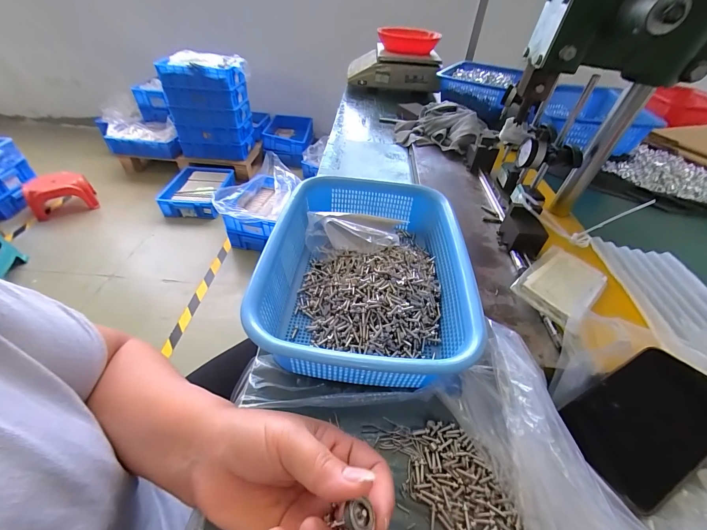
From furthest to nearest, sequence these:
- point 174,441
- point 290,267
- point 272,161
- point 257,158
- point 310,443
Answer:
point 257,158 → point 272,161 → point 290,267 → point 174,441 → point 310,443

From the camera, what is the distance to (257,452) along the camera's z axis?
189mm

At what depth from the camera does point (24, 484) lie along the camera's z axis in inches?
6.47

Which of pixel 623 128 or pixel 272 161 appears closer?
pixel 623 128

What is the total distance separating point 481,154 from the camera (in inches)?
22.81

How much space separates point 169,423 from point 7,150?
2.435 metres

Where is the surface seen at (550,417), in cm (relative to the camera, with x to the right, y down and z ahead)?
(13.6, 10.5, 21.2)

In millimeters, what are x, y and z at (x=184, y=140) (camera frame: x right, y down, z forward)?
(-1179, -873, 2144)

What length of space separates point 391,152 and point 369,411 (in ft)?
1.900

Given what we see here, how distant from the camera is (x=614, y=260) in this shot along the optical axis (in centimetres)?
42.9

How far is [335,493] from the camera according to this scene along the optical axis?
16.6cm

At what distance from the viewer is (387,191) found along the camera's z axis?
1.453 feet

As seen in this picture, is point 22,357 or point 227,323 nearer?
point 22,357

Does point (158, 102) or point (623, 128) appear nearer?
point (623, 128)

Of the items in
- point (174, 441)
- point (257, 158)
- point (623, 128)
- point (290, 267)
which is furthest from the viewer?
point (257, 158)

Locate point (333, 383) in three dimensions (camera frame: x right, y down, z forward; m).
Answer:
(-0.019, 0.110, 0.284)

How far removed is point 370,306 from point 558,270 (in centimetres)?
24.6

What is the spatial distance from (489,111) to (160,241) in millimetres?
1712

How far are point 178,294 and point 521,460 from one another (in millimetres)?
1491

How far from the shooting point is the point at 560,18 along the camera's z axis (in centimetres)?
32.8

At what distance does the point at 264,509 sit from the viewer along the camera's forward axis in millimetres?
192

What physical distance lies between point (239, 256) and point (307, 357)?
58.23 inches

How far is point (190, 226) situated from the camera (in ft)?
5.790
